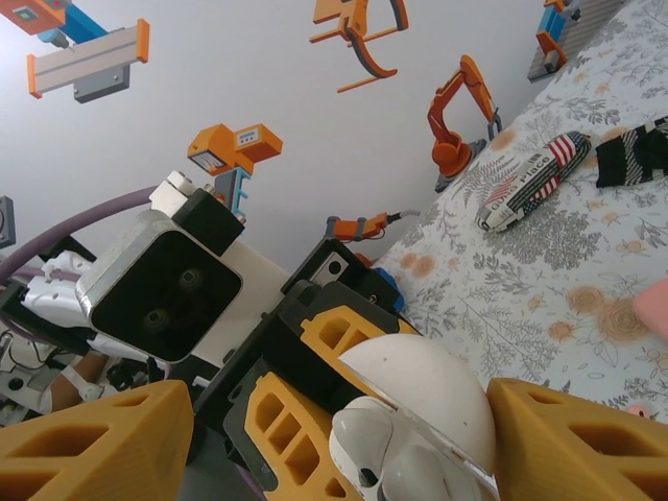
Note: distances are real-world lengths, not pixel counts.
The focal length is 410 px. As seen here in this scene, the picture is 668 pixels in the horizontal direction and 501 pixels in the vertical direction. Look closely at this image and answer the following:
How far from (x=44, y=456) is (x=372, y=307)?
0.316ft

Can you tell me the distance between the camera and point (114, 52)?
567 millimetres

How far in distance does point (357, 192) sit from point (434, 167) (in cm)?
15.0

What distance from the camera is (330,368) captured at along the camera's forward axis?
177 mm

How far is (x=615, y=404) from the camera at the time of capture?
330 millimetres

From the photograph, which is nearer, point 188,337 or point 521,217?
point 188,337

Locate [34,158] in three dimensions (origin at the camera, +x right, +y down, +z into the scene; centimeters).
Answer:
(-44.2, -13.5, 60.0)

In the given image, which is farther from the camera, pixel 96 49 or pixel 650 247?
pixel 96 49

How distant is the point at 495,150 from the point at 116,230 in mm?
589

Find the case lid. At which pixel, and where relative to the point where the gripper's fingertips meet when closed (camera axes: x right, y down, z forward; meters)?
(433, 391), offset (0.020, -0.005, -0.009)

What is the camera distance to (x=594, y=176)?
0.474 meters

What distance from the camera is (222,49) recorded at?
59.5 centimetres

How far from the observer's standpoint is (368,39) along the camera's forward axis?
24.90 inches

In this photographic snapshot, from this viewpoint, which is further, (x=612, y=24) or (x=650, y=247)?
(x=612, y=24)

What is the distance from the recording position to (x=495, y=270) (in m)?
0.507

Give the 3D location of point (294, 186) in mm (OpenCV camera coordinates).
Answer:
(-69, -108, 705)

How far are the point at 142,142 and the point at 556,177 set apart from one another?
58.2 centimetres

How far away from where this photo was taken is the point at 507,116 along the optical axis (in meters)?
0.736
